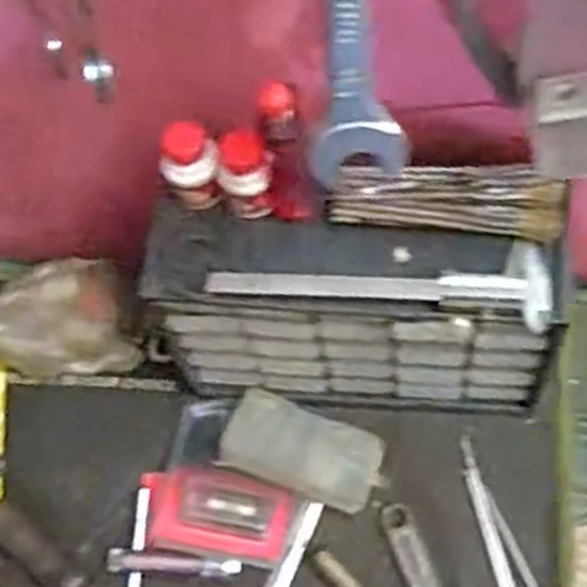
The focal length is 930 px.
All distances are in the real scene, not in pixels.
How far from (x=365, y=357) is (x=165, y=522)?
0.22 m

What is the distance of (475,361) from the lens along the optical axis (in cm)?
70.5

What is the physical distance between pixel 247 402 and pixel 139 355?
0.12 meters

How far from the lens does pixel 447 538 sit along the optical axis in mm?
763

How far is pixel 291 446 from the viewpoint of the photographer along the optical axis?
77.9cm

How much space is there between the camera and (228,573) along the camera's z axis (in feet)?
2.49

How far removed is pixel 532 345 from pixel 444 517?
0.642 feet

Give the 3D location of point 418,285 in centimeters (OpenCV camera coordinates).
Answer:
(8.5, -0.5, 63.1)

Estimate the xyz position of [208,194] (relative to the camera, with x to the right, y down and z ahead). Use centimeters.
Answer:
(-6.1, -7.0, 66.1)

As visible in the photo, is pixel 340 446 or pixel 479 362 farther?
pixel 340 446

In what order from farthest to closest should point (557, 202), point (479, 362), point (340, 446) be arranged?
1. point (340, 446)
2. point (479, 362)
3. point (557, 202)

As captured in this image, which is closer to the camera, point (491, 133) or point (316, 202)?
point (316, 202)

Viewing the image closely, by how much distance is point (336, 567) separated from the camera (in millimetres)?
760

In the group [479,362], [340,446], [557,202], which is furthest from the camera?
[340,446]

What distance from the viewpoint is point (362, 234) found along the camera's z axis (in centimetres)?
66.0

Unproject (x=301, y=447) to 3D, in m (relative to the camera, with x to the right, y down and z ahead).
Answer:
(0.007, 0.128, 0.780)

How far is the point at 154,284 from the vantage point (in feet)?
2.12

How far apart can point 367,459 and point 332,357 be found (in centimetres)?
10.9

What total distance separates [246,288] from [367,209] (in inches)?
4.01

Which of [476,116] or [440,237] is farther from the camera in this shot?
[476,116]

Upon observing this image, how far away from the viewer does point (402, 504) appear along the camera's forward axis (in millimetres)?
775

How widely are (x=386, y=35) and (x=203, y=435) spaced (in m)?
0.38

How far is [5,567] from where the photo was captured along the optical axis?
2.573ft
